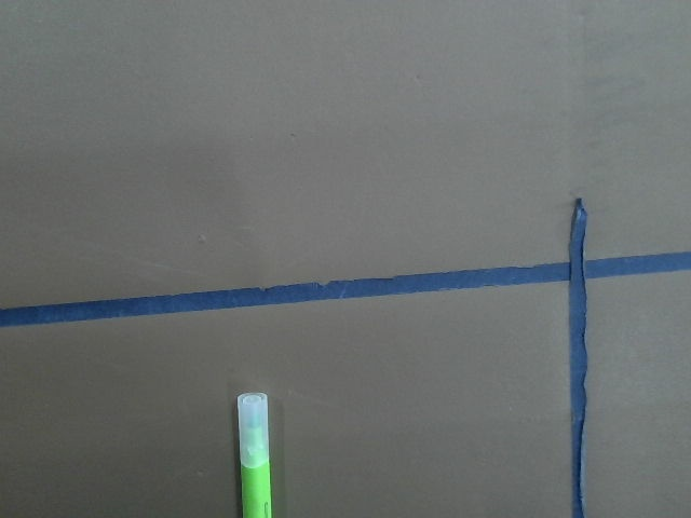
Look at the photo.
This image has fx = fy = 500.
### what is distance of the surface at (464, 484) to the camera
11.3 inches

### Estimate how far from the lens the surface at (407, 289) is.
10.6 inches

### Checking: how far is the surface at (582, 223) from the surface at (464, 484)?
6.3 inches

### need distance the surface at (622, 258) to the surface at (407, 289)
4.6 inches

### Estimate the camera's range to the surface at (53, 358).
10.6 inches

